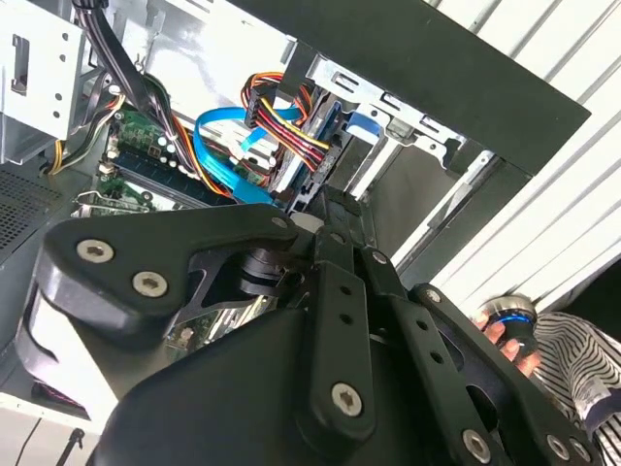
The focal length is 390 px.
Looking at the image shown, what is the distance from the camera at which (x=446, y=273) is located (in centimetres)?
47.0

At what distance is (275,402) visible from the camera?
2.65 inches

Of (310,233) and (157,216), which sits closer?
(157,216)

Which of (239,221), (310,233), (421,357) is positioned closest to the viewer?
(421,357)

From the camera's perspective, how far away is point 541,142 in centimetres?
17.9

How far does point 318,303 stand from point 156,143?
1.073 feet

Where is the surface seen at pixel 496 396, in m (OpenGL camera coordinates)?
(0.049, -0.043, -0.099)

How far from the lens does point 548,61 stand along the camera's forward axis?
0.328m

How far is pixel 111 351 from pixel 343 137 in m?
0.165

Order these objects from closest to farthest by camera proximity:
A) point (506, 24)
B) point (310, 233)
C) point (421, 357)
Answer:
point (421, 357) < point (310, 233) < point (506, 24)

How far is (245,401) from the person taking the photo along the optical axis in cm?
6.5

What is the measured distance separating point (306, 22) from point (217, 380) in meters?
0.143

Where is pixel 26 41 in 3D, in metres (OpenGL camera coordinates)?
(-0.131, 0.088, -0.176)

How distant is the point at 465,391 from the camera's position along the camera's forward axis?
0.082 meters

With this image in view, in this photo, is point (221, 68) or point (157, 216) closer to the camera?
point (157, 216)

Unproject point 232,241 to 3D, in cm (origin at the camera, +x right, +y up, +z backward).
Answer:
(-2.0, -0.3, -9.9)

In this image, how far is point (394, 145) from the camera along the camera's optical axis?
8.13 inches

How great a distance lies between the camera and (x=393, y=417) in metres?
0.076

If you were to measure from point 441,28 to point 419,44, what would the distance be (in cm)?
1.0

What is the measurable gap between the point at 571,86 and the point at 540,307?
0.921 feet

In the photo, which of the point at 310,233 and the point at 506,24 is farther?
the point at 506,24

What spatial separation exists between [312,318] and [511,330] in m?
0.456

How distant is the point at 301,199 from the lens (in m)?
0.231
